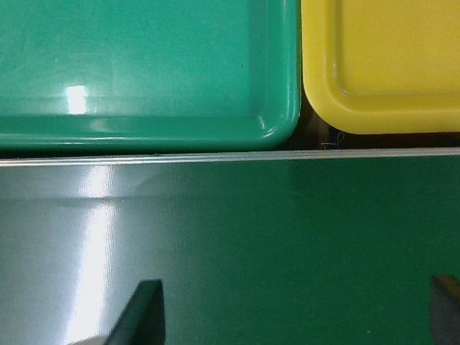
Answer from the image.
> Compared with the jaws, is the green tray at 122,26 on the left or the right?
left
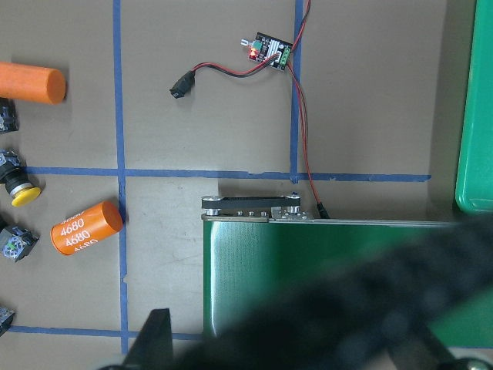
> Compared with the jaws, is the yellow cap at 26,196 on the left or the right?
left
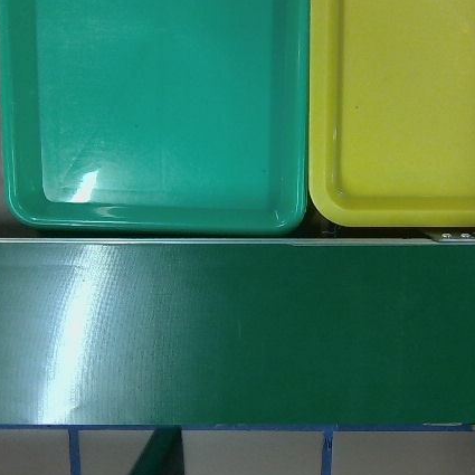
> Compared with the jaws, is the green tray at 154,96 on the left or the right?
left
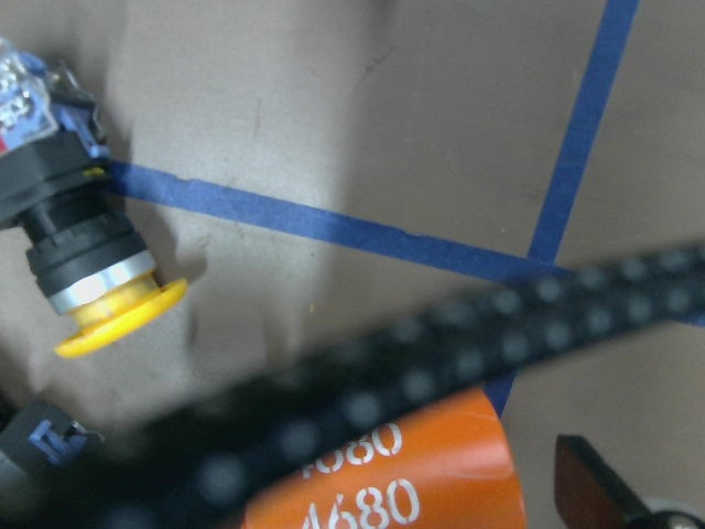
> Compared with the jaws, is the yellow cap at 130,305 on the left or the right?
left
